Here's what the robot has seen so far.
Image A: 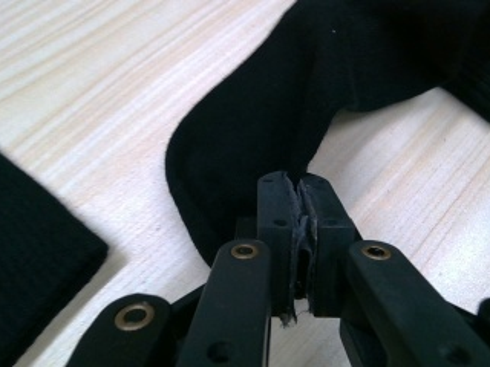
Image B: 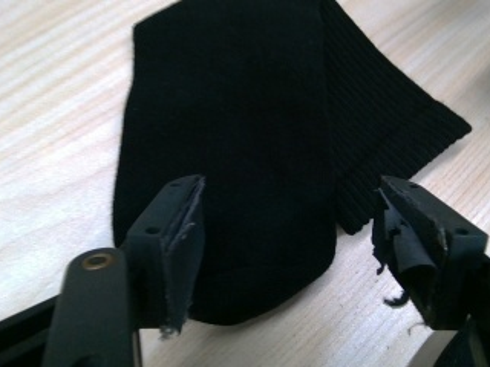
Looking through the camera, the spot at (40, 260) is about 0.119 meters away.
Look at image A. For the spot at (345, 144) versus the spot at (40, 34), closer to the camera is the spot at (345, 144).
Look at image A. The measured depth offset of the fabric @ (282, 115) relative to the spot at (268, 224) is 0.053 meters.
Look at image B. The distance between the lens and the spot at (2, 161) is 0.130 meters.
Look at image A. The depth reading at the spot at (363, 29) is 0.148 meters.
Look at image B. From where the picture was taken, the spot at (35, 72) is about 0.143 meters away.
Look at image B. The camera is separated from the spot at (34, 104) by 0.138 meters.
